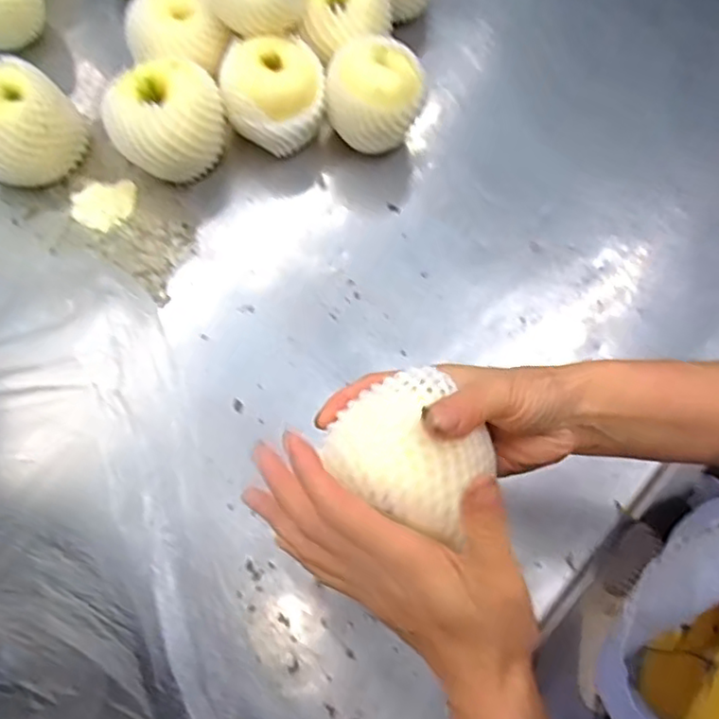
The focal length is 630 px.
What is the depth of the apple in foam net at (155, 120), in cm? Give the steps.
Edges: (166, 56), (166, 180)
Actual size ≈ 11.3 cm
Size in pixels = 180 − 56 = 124 px
Distance from the camera = focal length × actual size / size in pixels = 630 × 11.3 / 124 = 57.4 cm
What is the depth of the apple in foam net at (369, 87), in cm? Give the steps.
Edges: (373, 34), (373, 154)
Actual size ≈ 11.4 cm
Size in pixels = 154 − 34 = 120 px
Distance from the camera = focal length × actual size / size in pixels = 630 × 11.4 / 120 = 59.9 cm
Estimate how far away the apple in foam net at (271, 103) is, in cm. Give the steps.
Edges: (276, 35), (276, 157)
Actual size ≈ 11.5 cm
Size in pixels = 157 − 35 = 122 px
Distance from the camera = focal length × actual size / size in pixels = 630 × 11.5 / 122 = 59.4 cm
